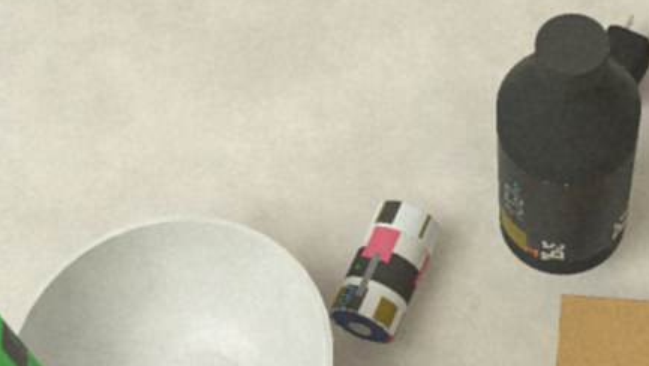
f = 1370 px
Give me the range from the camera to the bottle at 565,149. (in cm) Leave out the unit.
56.5
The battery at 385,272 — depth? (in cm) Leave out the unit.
63.5
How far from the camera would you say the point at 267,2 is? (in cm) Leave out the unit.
76.2
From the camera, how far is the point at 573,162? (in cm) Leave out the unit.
56.7
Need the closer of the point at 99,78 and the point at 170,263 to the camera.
point at 170,263
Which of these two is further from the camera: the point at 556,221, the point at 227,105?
point at 227,105
